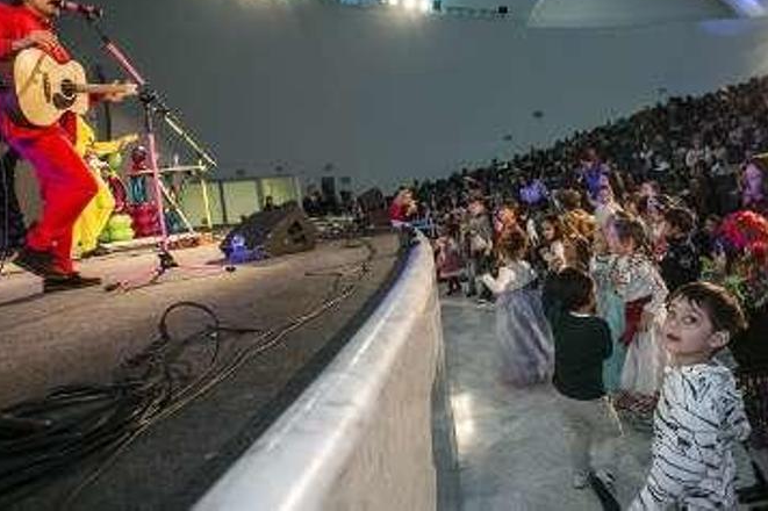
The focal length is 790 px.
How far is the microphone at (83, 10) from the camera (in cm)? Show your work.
Edge pixels: (59, 3), (102, 15)
Physical size across the view ≈ 25.5 cm
Apparent size = √((102 − 59)² + (15 − 3)²) = 45 px
Depth = focal length × physical size ÷ apparent size = 790 × 25.5 ÷ 45 = 447.7 cm
